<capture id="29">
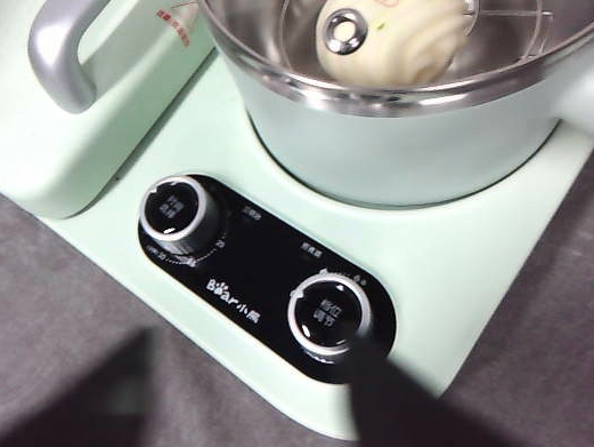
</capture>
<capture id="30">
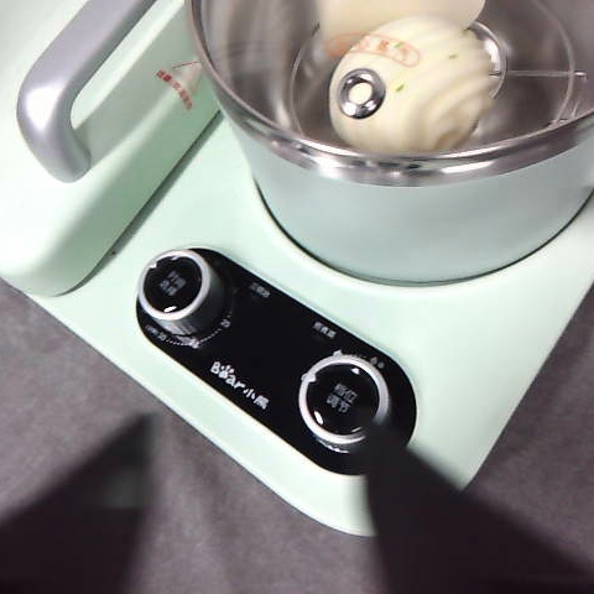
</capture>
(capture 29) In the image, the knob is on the left.
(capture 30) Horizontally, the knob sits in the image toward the left.
